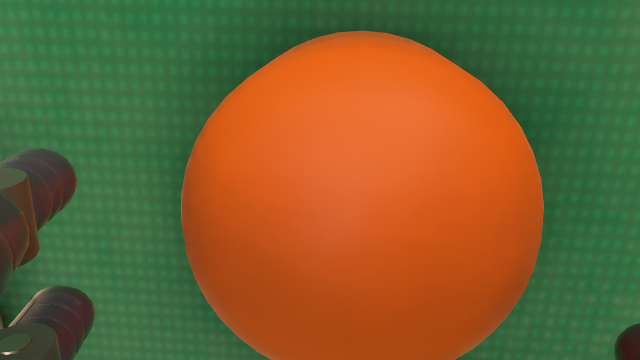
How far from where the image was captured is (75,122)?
227 millimetres

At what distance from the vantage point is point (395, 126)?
144 mm

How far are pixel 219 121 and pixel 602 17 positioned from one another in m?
0.151

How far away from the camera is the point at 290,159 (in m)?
0.147

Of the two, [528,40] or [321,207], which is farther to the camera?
[528,40]

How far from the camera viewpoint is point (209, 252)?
0.164m

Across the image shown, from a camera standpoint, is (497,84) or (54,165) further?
(497,84)

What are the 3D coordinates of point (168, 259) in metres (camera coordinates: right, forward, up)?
(-0.071, 0.246, -0.037)

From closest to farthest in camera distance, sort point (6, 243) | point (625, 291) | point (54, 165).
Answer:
point (6, 243), point (54, 165), point (625, 291)

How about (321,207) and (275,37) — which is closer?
(321,207)

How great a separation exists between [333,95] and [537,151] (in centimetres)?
11.3

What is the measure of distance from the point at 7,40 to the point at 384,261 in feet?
0.602

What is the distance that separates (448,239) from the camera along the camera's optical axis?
147mm

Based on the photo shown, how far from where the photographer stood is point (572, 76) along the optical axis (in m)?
0.207

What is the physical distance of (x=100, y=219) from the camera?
0.793 ft

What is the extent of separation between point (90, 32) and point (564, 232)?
0.218 meters

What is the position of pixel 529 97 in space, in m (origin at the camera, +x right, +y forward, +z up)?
(0.085, 0.211, 0.033)

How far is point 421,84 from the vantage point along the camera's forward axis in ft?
0.481

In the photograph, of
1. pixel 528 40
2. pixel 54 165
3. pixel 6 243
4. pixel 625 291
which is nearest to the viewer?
pixel 6 243

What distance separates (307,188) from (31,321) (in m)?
0.084

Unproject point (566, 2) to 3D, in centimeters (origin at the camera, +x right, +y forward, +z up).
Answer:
(9.4, 19.9, 6.7)

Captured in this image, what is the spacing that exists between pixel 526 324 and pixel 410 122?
149 millimetres

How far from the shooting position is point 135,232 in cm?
24.3
